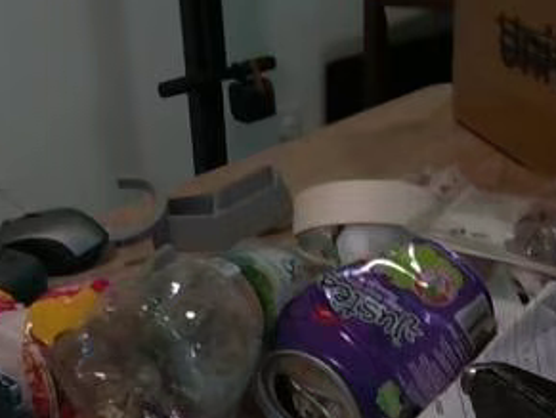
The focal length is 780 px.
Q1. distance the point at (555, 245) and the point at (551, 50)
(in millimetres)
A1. 194 millimetres

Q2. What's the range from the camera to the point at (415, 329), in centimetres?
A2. 31.4 centimetres

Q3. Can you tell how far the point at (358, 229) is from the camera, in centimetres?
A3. 39.6 centimetres

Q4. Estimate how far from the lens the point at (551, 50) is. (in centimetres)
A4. 51.7 centimetres

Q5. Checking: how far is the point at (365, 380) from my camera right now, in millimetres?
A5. 286 millimetres

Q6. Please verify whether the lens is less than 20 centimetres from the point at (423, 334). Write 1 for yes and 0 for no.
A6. 0

